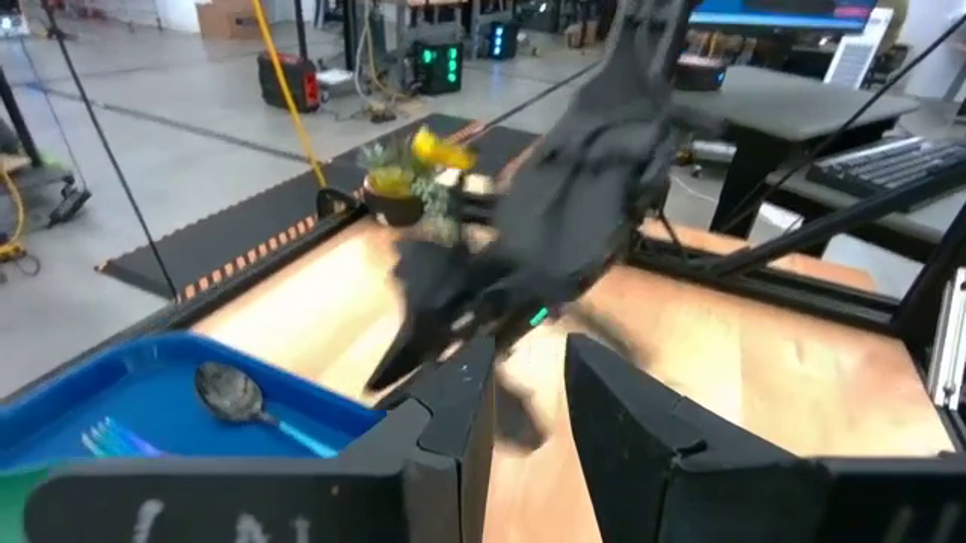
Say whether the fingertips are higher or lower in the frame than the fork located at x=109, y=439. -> Higher
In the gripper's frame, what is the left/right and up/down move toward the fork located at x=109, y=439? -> Left: 29.3 cm / down: 18.3 cm
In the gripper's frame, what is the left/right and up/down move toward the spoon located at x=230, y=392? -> Left: 22.8 cm / down: 17.7 cm
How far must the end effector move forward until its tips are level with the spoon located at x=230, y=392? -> 25.4 cm
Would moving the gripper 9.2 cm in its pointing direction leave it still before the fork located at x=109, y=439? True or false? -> True
